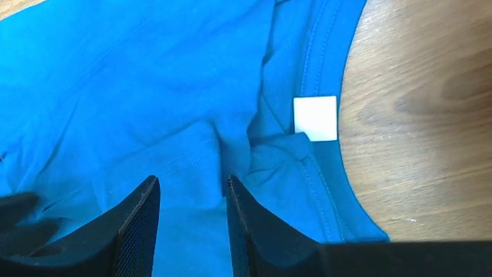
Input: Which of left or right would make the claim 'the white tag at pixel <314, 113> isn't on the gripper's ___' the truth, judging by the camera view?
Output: Left.
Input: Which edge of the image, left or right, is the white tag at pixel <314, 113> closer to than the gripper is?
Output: Right.
